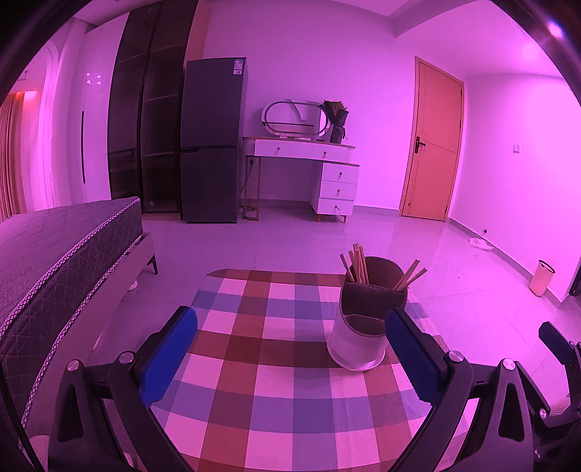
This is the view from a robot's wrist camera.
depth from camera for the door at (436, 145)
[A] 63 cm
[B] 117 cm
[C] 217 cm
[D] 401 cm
C

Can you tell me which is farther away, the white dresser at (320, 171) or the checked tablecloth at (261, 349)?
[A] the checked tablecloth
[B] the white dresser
B

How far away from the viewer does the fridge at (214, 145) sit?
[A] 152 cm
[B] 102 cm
A

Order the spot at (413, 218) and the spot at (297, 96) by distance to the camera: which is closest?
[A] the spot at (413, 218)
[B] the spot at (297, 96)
B

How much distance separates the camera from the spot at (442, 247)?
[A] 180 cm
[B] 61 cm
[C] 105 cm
A

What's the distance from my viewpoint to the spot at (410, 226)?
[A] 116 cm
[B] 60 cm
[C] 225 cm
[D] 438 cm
C

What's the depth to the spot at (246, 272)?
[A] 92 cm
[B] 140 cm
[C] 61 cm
C

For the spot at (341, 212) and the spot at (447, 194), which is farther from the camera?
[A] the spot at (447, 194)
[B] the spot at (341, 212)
A

